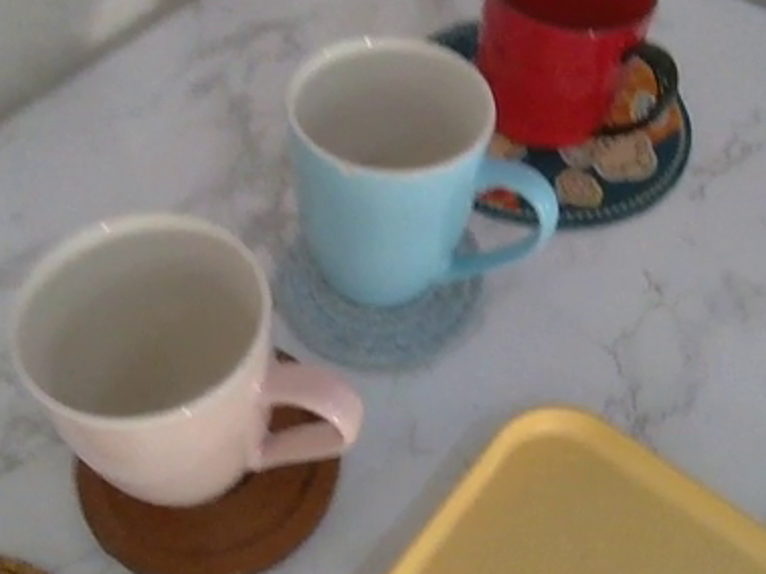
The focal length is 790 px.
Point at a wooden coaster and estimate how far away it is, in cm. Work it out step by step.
Pixel: (223, 540)
Edges: (88, 523), (318, 522)
Span in the image = √((318 - 88)² + (523 - 522)²) = 230 px
Actual span ≈ 9.1 cm
Distance = focal length × actual span / span in the image = 790 × 9.1 / 230 = 31.3 cm
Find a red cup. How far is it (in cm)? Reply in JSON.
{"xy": [568, 9], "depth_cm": 46.1}
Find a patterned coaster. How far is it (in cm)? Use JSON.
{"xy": [609, 180], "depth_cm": 44.1}
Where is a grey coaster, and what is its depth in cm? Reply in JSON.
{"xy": [370, 338], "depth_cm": 37.1}
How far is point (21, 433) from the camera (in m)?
0.342
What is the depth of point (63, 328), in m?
0.266
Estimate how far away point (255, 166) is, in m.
0.442
